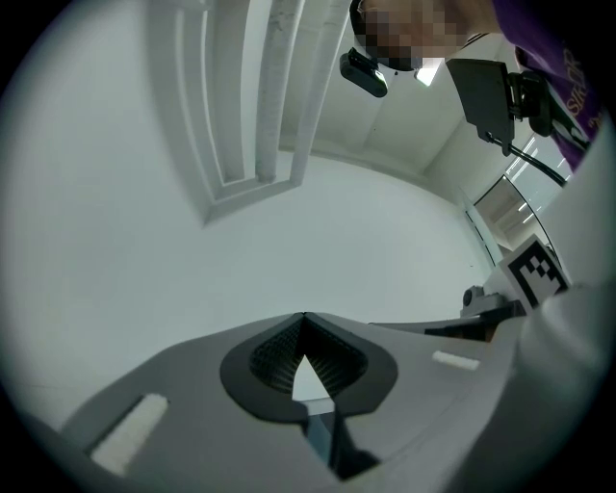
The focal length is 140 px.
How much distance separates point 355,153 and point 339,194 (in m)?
1.428

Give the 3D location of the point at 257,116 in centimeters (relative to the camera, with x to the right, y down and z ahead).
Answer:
(-26.0, -66.8, 59.1)

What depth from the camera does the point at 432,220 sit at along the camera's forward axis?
3.575 feet

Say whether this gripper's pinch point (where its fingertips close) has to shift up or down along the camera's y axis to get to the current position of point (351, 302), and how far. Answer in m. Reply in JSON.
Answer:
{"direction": "down", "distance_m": 0.194}

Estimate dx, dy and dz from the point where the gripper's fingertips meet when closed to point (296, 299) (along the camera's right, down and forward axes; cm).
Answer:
(-4.9, 16.6, 44.1)

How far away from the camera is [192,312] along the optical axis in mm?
439

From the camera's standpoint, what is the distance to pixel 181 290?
46.2cm

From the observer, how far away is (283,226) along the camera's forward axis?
0.749m

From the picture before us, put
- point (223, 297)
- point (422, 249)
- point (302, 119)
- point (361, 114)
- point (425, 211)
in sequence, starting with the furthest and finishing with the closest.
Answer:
1. point (361, 114)
2. point (425, 211)
3. point (422, 249)
4. point (302, 119)
5. point (223, 297)

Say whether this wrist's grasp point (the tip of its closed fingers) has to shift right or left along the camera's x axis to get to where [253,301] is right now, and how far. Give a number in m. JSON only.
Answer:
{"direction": "left", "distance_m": 0.214}

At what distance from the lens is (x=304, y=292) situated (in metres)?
0.574

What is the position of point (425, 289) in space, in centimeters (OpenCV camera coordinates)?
(66.4, 25.1, 66.2)

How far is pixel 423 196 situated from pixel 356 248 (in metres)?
1.307

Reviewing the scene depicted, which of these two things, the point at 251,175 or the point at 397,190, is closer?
the point at 251,175

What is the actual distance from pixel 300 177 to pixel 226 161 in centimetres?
50.4

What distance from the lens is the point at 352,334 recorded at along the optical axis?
7.4 cm

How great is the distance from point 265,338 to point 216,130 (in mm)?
996

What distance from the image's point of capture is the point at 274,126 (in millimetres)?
644

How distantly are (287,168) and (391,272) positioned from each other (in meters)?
1.057

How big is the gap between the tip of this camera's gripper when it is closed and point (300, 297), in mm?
477

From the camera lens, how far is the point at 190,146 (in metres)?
0.443

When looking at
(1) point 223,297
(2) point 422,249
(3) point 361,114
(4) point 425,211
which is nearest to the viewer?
(1) point 223,297

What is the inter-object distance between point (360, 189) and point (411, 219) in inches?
18.87

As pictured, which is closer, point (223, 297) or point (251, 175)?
point (223, 297)

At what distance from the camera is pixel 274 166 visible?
879 mm

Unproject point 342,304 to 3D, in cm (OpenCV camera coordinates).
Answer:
(14.4, 24.9, 56.5)

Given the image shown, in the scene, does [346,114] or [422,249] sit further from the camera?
[346,114]
